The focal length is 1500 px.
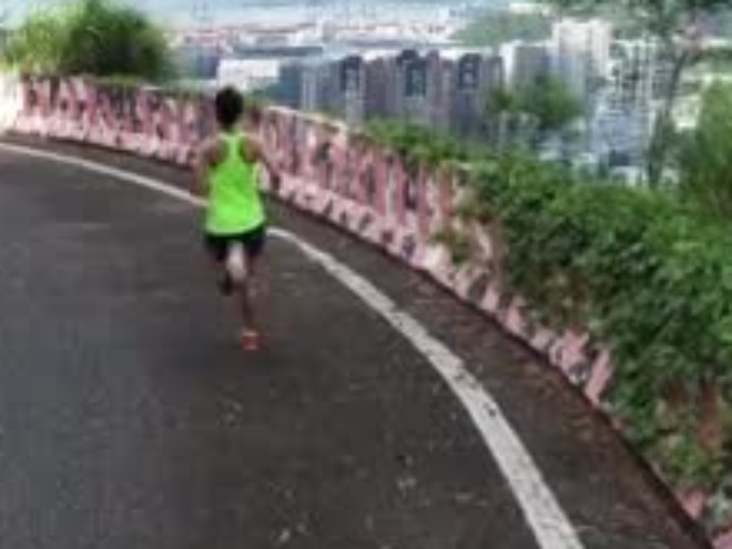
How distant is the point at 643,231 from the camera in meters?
7.85

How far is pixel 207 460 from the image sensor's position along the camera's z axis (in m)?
7.40

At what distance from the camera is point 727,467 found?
6279mm

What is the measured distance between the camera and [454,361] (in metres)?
9.49

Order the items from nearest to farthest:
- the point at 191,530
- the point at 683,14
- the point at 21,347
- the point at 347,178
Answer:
the point at 191,530, the point at 21,347, the point at 347,178, the point at 683,14

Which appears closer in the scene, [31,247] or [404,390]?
[404,390]

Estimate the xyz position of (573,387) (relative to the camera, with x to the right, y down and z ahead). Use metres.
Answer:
(1.17, 0.65, 8.83)

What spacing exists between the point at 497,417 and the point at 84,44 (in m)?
18.5

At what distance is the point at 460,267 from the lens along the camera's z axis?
11319mm

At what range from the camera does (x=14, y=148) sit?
21.8 meters

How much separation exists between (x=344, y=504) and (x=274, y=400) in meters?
1.74

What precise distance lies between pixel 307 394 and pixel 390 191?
4.71 m

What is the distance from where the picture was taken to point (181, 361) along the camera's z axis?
9.37m

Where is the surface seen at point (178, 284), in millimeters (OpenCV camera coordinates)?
(-1477, 77, 11799)

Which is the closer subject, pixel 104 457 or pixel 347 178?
pixel 104 457

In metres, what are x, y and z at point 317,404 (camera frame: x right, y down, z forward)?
(-0.27, 0.73, 8.46)

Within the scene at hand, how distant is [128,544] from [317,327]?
4211 millimetres

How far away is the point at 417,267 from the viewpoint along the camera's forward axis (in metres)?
12.3

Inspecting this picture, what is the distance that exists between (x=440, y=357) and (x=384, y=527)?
308 cm

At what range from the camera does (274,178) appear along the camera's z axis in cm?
1616

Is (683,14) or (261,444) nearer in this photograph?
(261,444)

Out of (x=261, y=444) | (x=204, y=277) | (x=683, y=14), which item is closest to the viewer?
(x=261, y=444)

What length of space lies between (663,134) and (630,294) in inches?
114
